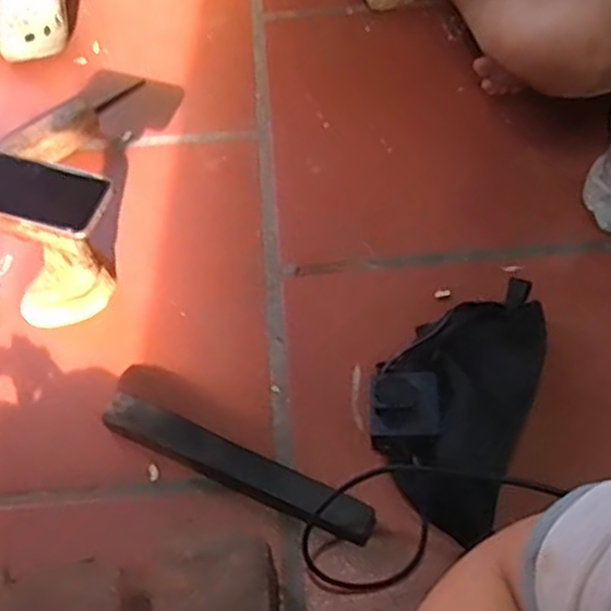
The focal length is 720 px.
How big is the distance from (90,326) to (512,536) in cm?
60.1

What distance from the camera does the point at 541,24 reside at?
0.809m

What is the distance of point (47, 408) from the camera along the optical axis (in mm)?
801

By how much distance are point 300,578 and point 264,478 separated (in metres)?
0.103

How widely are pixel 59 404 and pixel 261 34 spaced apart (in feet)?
2.161

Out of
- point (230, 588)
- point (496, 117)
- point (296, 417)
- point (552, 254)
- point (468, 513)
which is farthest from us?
point (496, 117)

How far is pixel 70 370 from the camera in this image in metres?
0.823

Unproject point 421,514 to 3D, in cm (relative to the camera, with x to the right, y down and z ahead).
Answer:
(11.5, 20.7, 71.1)

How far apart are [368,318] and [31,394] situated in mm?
395

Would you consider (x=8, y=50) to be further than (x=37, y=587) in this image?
Yes

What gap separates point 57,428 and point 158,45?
2.071ft

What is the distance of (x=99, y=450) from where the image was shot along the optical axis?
2.568 ft

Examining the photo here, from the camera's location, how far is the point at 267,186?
3.139 feet

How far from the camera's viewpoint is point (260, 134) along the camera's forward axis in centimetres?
101.9

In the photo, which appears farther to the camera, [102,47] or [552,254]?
[102,47]

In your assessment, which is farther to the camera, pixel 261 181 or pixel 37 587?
pixel 261 181

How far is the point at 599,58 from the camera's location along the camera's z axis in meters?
0.794

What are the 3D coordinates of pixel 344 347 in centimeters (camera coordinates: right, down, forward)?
(4.5, 4.9, 82.9)

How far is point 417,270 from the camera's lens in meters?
0.881

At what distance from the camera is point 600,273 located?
0.868 metres

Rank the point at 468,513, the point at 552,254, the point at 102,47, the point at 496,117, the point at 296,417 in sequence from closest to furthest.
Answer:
the point at 468,513 → the point at 296,417 → the point at 552,254 → the point at 496,117 → the point at 102,47

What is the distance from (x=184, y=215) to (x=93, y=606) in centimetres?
49.6

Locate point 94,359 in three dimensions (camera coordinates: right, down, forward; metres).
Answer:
(-0.245, 0.063, 0.830)
